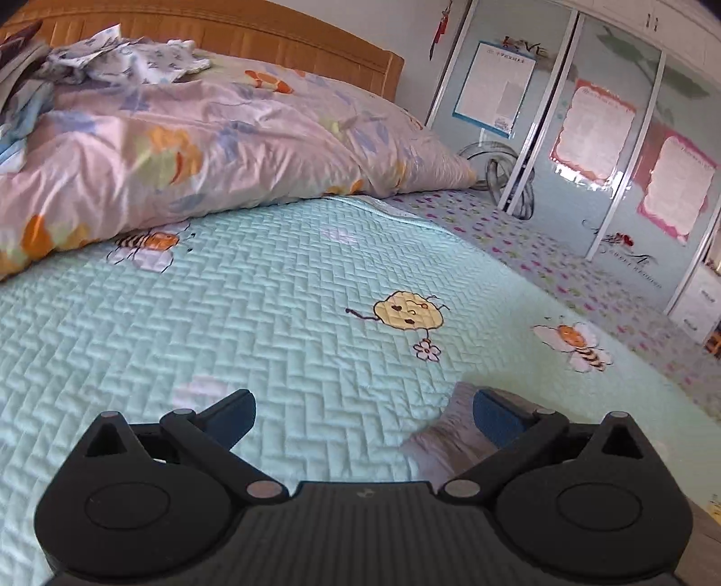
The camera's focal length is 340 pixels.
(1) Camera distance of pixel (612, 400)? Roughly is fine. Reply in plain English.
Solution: The estimated depth of pixel (612, 400) from the camera is 0.37 m.
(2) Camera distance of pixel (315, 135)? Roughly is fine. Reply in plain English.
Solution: The estimated depth of pixel (315, 135) from the camera is 0.54 m.
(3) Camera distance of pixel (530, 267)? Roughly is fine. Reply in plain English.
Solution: The estimated depth of pixel (530, 267) from the camera is 0.75 m.
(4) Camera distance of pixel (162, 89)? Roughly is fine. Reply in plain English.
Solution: The estimated depth of pixel (162, 89) from the camera is 0.33 m.
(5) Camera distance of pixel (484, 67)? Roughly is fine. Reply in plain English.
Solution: The estimated depth of pixel (484, 67) from the camera is 1.71 m.
